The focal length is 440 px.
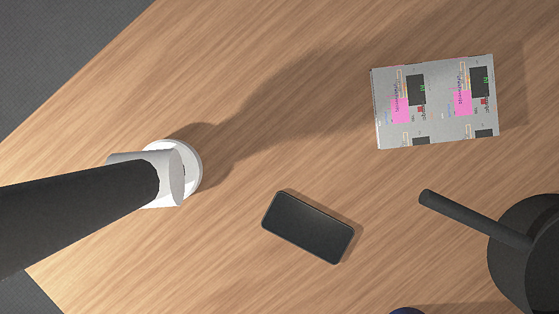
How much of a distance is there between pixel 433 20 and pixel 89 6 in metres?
1.280

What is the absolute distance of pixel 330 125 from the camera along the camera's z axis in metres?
0.697

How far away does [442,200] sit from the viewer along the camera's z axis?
0.560m

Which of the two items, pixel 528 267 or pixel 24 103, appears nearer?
pixel 528 267

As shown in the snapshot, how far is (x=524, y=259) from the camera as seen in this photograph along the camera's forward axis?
0.589 meters

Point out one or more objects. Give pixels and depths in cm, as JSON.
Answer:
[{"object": "phone", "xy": [307, 227], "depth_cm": 70.2}, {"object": "book", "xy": [435, 101], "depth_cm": 66.9}]

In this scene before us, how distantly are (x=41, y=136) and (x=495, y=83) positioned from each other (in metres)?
0.727

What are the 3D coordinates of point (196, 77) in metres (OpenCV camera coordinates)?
(-0.131, -0.126, 0.697)

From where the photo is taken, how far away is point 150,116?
70.4cm

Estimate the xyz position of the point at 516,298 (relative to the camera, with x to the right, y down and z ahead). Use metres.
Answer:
(0.336, 0.201, 0.623)

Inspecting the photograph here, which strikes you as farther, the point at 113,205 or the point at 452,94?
the point at 452,94

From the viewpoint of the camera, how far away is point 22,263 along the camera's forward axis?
27.7cm

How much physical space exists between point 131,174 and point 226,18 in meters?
0.332

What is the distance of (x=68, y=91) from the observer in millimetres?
705

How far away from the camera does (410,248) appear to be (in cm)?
70.8

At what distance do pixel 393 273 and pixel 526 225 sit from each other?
0.685 ft

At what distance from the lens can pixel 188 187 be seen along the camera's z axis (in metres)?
0.676

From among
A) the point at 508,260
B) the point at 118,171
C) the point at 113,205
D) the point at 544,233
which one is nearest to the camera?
the point at 113,205
